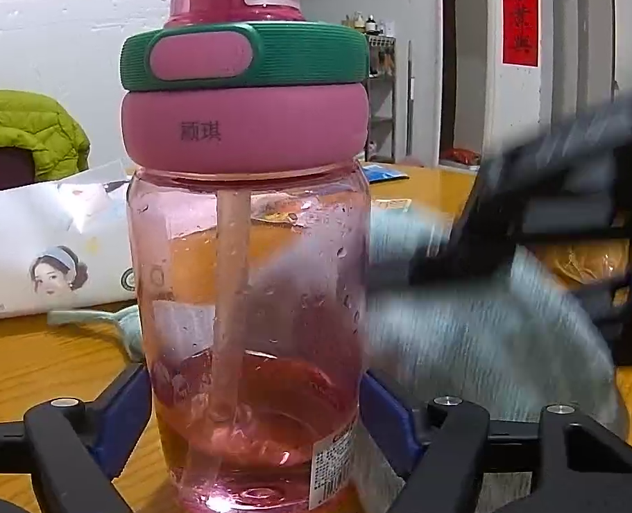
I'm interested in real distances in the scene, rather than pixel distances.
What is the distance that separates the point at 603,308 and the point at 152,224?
0.160 meters

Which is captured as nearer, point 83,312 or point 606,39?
point 83,312

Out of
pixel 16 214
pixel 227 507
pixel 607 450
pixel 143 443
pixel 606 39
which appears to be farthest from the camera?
pixel 606 39

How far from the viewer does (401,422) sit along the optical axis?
0.347ft

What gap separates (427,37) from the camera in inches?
107.20

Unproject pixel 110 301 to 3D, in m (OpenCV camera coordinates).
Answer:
(-0.137, 0.030, 0.327)

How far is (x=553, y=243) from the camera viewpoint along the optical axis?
148 millimetres

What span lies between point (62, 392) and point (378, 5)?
3.084m

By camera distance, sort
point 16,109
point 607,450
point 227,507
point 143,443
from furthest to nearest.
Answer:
point 16,109, point 143,443, point 227,507, point 607,450

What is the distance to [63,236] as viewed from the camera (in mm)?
308

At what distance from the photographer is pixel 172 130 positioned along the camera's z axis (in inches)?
3.87

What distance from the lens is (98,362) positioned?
0.889 feet

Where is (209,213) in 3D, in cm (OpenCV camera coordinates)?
(-2.2, -0.9, 10.3)

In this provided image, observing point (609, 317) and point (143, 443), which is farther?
point (143, 443)

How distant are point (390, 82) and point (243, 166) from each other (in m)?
3.053

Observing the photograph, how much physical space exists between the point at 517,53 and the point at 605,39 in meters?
1.325

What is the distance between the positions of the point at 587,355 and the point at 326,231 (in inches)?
4.09

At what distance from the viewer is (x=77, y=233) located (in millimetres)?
311

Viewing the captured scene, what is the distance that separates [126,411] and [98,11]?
175.2 centimetres

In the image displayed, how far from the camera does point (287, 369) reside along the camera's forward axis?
11.7 cm

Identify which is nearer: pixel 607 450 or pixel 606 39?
pixel 607 450

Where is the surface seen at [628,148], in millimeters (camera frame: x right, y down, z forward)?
(86, -29, 120)

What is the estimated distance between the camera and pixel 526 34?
2353 mm
